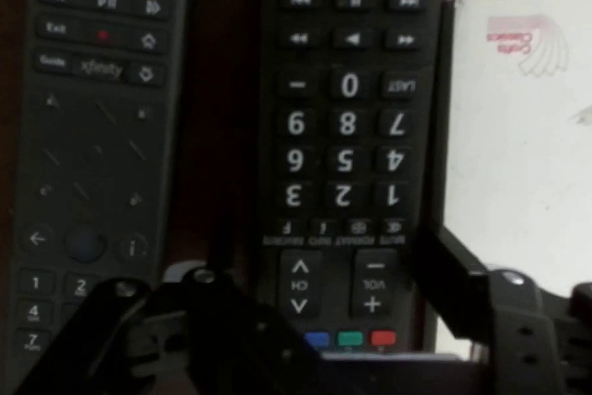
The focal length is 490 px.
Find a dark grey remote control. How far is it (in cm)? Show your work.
Position in the image: (92, 119)
Edges: (17, 164), (171, 174)
Span in the image = sqrt((171 - 17)^2 + (174 - 164)^2) = 154 px
Actual span ≈ 4.3 cm
Distance from the camera = focal length * actual span / span in the image = 490 * 4.3 / 154 = 13.7 cm
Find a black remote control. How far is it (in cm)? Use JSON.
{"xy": [350, 106], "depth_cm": 13.6}
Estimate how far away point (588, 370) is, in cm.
11.4
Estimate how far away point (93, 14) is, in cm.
13.3
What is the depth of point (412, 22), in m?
0.132
